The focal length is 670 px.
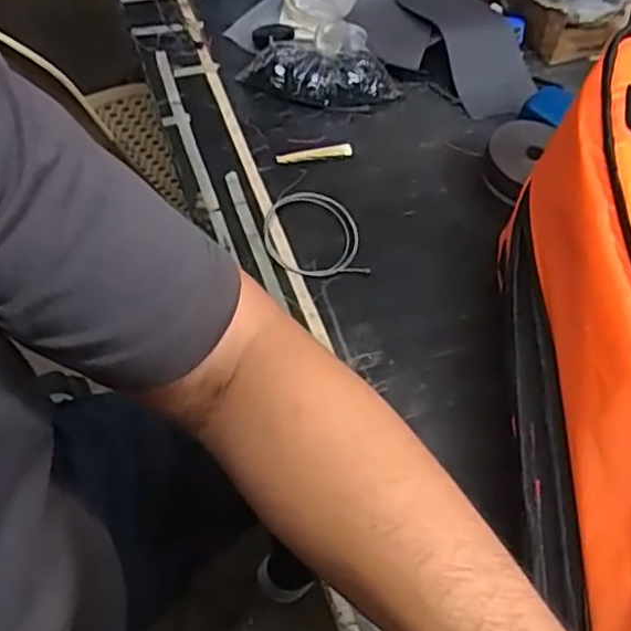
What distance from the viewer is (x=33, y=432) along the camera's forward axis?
0.33 meters

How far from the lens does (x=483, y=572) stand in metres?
0.26

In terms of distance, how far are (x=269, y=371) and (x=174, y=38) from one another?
2.161 ft

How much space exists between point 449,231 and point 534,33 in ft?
1.14

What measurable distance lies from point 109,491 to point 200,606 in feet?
2.04

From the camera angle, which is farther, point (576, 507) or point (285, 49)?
point (285, 49)

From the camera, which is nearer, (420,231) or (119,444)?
(119,444)

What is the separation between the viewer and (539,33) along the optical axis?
2.742 ft

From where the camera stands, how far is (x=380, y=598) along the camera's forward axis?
27.6 centimetres

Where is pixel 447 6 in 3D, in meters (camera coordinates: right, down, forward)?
(0.169, -0.396, 0.861)

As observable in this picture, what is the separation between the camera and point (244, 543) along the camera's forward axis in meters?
1.18

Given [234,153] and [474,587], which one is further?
[234,153]

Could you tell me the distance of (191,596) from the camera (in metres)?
1.16

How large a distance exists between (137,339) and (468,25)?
71.1 centimetres

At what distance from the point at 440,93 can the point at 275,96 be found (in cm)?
19.8

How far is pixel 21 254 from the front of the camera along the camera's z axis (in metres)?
0.26

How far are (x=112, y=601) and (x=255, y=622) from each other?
2.628 feet

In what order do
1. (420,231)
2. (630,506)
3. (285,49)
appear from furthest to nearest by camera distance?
(285,49)
(420,231)
(630,506)

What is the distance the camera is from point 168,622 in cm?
112.9

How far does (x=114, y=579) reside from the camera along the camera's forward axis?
0.43m

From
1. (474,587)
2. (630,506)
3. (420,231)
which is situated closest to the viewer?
(474,587)

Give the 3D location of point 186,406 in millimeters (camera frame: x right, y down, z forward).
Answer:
(-62, 44, 326)

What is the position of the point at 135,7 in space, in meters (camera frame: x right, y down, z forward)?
(-0.235, -0.403, 0.885)
